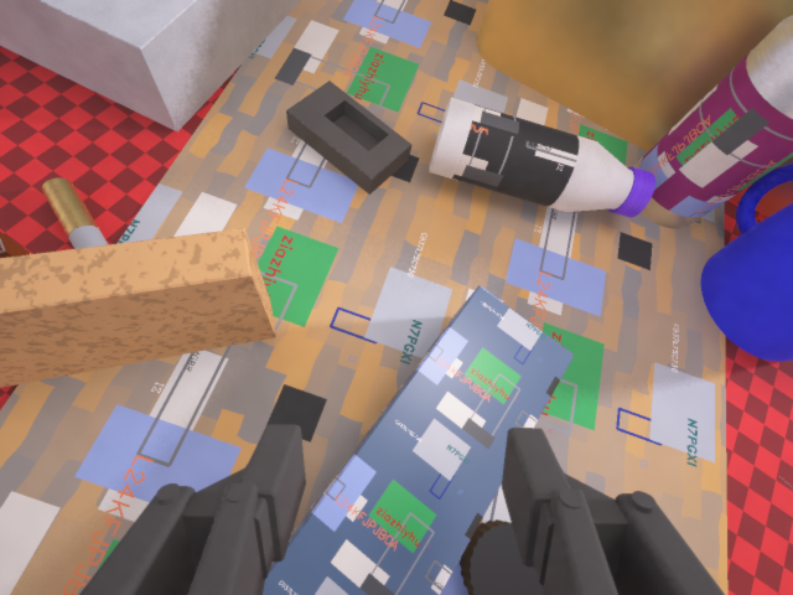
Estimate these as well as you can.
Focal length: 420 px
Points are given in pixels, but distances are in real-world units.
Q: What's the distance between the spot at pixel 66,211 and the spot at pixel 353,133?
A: 17.0 centimeters
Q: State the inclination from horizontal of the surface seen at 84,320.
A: 90°
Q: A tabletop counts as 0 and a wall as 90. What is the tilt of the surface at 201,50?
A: 90°
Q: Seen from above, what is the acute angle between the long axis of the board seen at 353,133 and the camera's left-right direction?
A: 40°
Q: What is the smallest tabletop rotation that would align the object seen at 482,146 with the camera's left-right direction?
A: 13°
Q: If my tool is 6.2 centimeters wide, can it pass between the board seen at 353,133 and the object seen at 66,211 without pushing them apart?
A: yep
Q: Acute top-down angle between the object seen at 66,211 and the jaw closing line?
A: 53°
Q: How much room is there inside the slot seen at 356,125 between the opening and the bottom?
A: 1.2 centimeters
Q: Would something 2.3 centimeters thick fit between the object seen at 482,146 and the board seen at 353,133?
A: nope
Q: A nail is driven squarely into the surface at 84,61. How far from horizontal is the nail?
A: 0°
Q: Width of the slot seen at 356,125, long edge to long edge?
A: 2.0 centimeters
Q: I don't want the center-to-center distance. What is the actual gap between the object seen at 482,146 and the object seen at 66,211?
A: 18.7 centimeters
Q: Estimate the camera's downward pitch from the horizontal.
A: 67°
